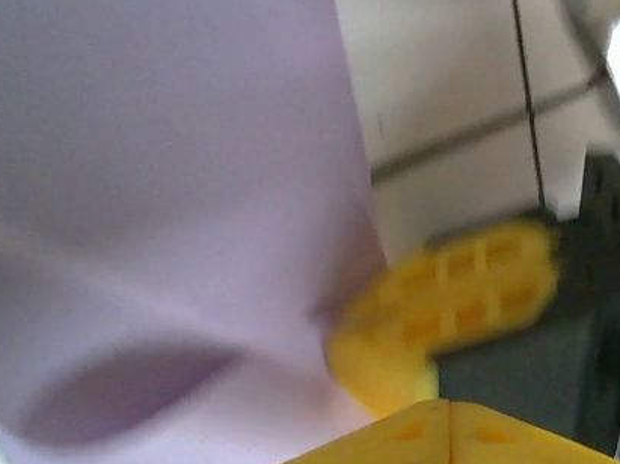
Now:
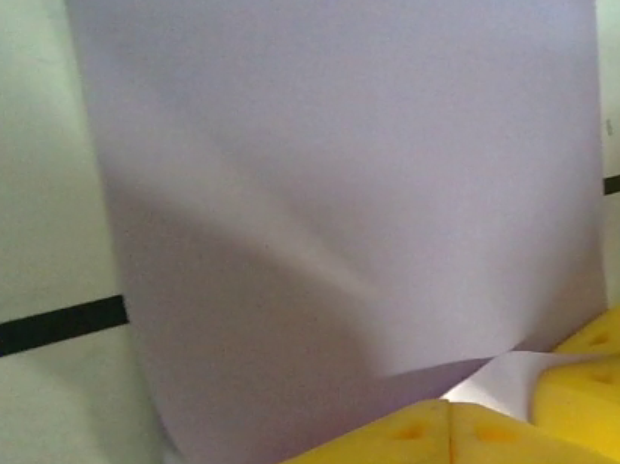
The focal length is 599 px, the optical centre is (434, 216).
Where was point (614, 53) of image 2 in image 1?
[378, 53]
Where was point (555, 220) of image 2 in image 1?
[336, 206]
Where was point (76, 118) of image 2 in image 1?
out of view
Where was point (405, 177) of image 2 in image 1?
[183, 200]
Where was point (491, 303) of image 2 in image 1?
[282, 285]
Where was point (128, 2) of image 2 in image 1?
out of view
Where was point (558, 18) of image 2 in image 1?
[317, 34]
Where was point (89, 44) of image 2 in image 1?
out of view
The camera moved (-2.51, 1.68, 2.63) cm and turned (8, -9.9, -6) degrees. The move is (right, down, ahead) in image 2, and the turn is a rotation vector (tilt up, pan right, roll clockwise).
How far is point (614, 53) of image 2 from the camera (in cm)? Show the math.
In image 1: (378, 53)
Lens distortion: small
Corrected for the turn = (378, 53) rotated by (-8, 9.9, 6) degrees = (494, 141)
Parallax in x = 494 − 614 = -120 px
Pixels from centre = 494 − 434 = 60 px
Depth = (focal length × move right − pixels from centre × move ahead) / parallax = (599 × (-2.51) − 60 × 2.63) / (-120) = (-1503.49 − 157.8) / (-120) = -1661.29 / (-120) = 13.8 cm
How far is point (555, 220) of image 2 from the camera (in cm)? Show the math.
In image 1: (336, 206)
Lens distortion: small
Corrected for the turn = (336, 206) rotated by (-8, 9.9, 6) degrees = (437, 285)
Parallax in x = 437 − 555 = -118 px
Pixels from centre = 437 − 434 = 3 px
Depth = (focal length × move right − pixels from centre × move ahead) / parallax = (599 × (-2.51) − 3 × 2.63) / (-118) = (-1503.49 − 7.89) / (-118) = -1511.38 / (-118) = 12.8 cm
